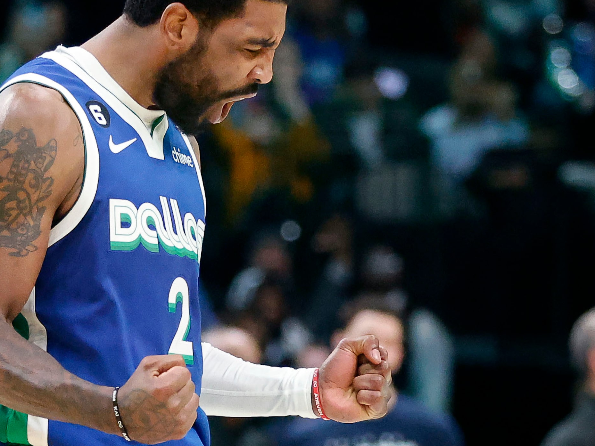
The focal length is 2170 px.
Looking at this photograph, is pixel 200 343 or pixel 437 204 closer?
pixel 200 343

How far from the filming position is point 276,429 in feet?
46.0

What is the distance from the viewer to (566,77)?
1827 cm

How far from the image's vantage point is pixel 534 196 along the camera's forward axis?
15516 mm

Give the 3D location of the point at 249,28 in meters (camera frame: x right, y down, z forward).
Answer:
(-0.12, -0.48, 5.28)

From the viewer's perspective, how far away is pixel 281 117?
63.7ft

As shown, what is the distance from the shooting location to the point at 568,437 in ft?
34.1

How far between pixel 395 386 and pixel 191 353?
9.60 metres

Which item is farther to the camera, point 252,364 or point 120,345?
point 252,364

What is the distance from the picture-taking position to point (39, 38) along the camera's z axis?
63.7ft

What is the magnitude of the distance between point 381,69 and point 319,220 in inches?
127

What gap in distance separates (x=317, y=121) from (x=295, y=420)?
7.68 meters

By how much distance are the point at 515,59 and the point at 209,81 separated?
13946mm

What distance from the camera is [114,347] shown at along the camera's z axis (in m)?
4.91

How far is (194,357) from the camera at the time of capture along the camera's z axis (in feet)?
17.8

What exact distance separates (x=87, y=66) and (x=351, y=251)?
11.9 m

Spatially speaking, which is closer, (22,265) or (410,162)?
(22,265)

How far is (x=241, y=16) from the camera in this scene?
5250 mm

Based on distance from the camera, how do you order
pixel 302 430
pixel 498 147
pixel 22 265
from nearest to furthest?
pixel 22 265
pixel 302 430
pixel 498 147

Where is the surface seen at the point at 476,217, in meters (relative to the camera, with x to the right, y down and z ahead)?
(1.33, -0.04, 16.07)

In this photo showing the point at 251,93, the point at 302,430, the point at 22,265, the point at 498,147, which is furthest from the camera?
the point at 498,147

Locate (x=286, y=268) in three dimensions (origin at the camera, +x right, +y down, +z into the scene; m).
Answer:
(-0.09, 0.37, 17.51)

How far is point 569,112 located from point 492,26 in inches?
155
